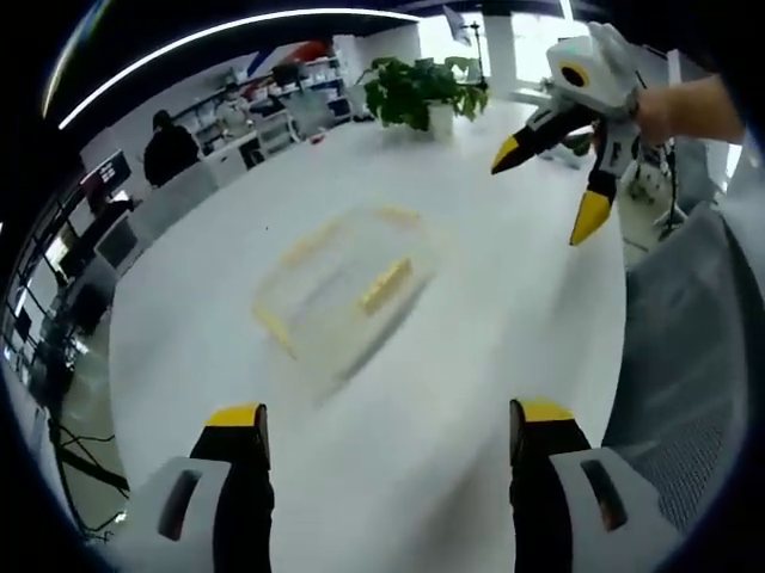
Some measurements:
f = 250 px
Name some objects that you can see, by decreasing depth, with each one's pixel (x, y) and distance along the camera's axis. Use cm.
1. gray office chair: [311, 112]; 189.5 cm
2. gray office chair: [355, 94]; 106.0 cm
3. green potted plant: [426, 94]; 54.2 cm
4. clear plastic container: [335, 299]; 29.4 cm
5. yellow block: [510, 145]; 21.9 cm
6. yellow block: [387, 283]; 20.9 cm
7. yellow block: [594, 208]; 14.4 cm
8. yellow block: [536, 410]; 8.3 cm

